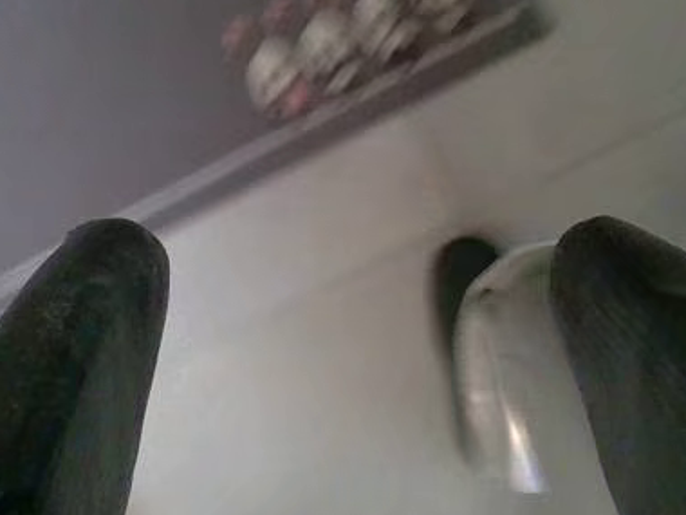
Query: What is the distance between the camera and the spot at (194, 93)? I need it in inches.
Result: The depth is 22.8 in.
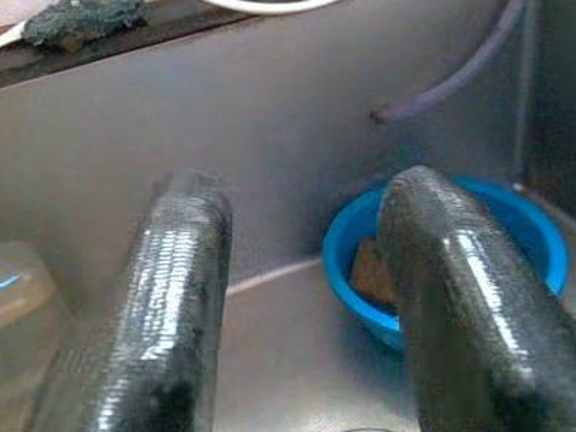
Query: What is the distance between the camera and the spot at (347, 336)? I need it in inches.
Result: The depth is 16.6 in.
